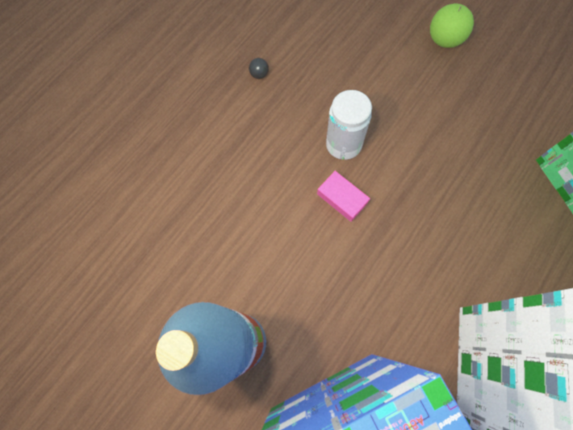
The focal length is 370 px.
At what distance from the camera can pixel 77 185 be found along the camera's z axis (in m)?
0.696

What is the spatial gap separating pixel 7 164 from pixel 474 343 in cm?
87.0

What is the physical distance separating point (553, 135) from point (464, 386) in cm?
47.9

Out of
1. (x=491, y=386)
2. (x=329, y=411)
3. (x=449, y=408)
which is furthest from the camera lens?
(x=491, y=386)

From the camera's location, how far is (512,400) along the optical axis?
16.39 inches

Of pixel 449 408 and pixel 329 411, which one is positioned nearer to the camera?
pixel 449 408

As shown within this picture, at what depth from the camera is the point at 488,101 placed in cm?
71.0

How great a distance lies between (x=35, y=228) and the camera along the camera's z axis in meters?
0.673

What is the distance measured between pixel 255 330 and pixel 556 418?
0.326 m

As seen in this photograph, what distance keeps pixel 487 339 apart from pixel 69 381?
625 mm

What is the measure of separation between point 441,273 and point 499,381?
0.646 feet

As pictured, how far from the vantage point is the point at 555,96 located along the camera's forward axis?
0.707 m

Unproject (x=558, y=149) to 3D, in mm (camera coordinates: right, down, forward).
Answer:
(447, -108, 614)

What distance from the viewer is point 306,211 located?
2.164 ft

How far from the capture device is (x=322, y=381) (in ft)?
1.869

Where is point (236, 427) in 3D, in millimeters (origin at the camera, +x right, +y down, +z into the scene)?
(-76, 319, 561)

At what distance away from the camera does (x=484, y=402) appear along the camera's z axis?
1.566 feet

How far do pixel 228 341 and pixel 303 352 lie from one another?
264mm

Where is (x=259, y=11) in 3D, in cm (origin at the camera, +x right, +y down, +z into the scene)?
(-5.8, -44.0, 80.2)

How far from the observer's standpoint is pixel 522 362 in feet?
1.340

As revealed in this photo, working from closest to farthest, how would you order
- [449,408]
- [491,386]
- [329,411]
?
[449,408] → [329,411] → [491,386]
